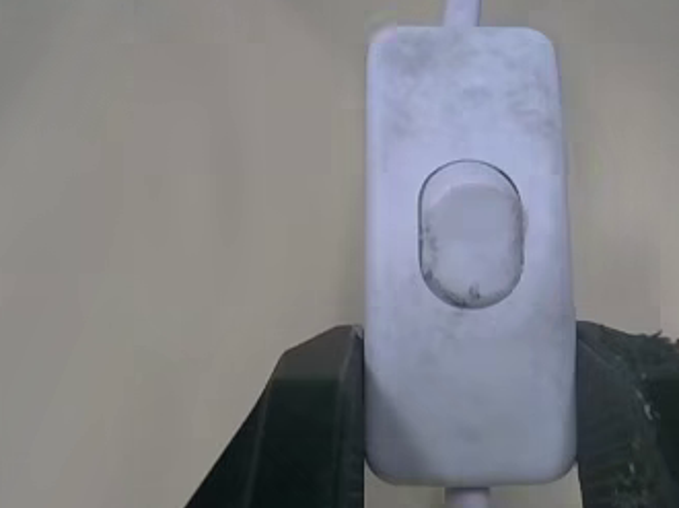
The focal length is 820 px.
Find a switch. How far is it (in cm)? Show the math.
Position in the image: (468, 297)
Opposite edges: (470, 27), (470, 486)
Span in the image = 486 − 27 = 459 px
True span ≈ 5.6 cm
Depth = focal length × true span / span in the image = 820 × 5.6 / 459 = 10.0 cm
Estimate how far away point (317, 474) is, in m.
0.071
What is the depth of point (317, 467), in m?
0.071
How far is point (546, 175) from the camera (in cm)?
9.7
